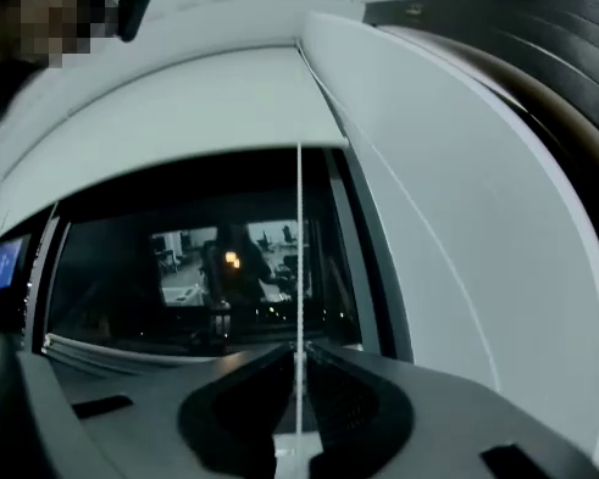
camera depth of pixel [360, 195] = 35.3 centimetres
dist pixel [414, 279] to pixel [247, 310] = 26.6 centimetres
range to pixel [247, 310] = 28.1 centimetres
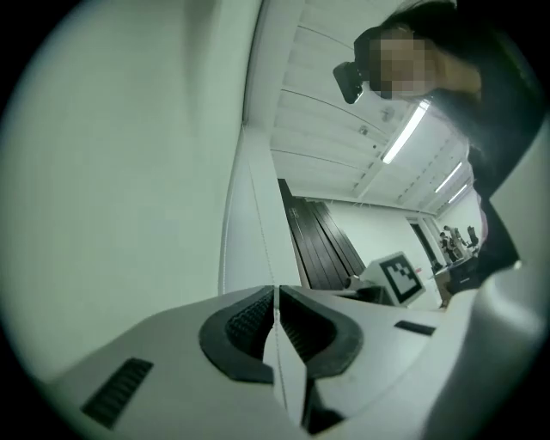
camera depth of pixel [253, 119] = 103.0 centimetres
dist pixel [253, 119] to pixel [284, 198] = 98.4 centimetres
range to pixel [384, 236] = 218.3 centimetres
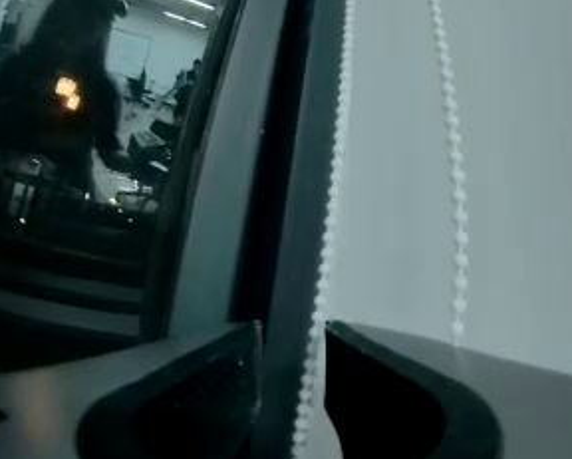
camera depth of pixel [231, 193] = 15.6 centimetres
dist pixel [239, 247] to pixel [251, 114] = 7.5 centimetres
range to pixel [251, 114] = 16.2 centimetres
